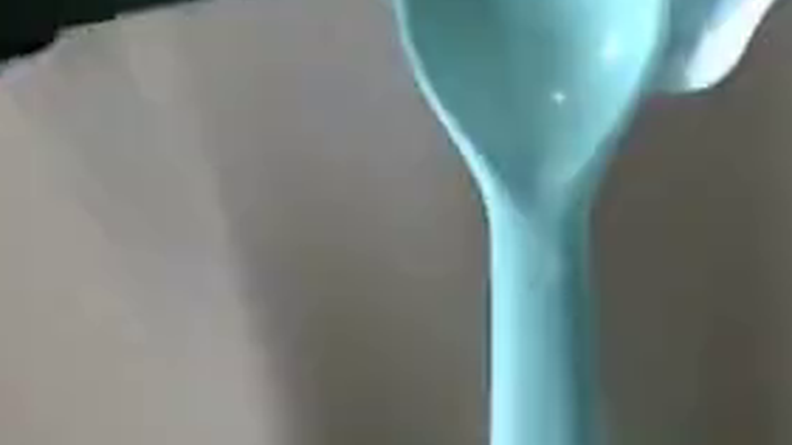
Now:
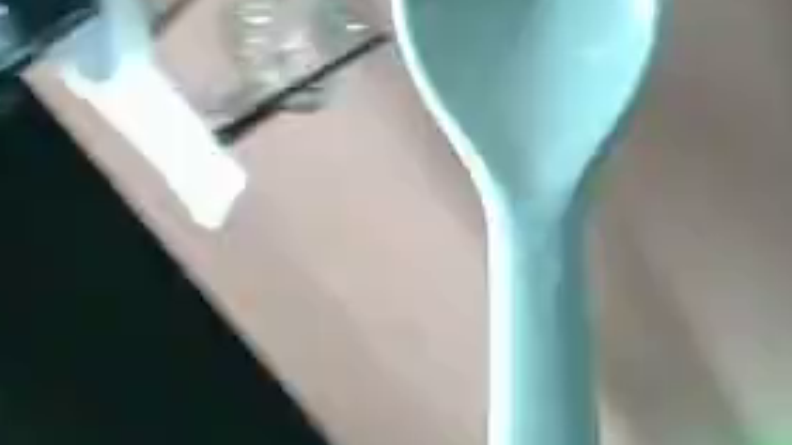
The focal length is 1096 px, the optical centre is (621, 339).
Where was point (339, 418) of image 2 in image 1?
out of view
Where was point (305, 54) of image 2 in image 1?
out of view
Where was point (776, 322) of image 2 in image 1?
out of view
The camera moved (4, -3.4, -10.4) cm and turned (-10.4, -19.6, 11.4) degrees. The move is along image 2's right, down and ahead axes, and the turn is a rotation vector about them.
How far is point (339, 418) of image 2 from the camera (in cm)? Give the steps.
Same point in image 1: out of view, so can't triangulate
Estimated depth ~ 132.2 cm
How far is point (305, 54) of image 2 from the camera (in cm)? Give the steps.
Same point in image 1: out of view, so can't triangulate
Estimated depth ~ 63.0 cm
